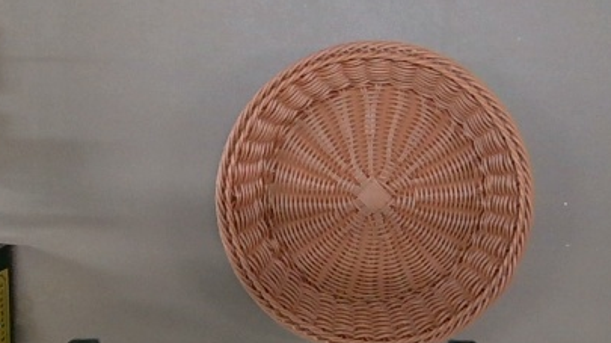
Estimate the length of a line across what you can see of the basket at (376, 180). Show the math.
Actual size ~ 28.8 cm
Opposite edges: (217, 197), (531, 197)
Size in the image = 531 - 217 = 314 px
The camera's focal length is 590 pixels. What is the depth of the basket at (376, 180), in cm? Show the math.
Distance = focal length * actual size / size in the image = 590 * 28.8 / 314 = 54.1 cm
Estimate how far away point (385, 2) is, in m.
0.575
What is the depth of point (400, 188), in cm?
57.9
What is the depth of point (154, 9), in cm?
58.4
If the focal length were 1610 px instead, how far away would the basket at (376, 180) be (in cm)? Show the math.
Distance = focal length * actual size / size in the image = 1610 * 28.8 / 314 = 147.7 cm
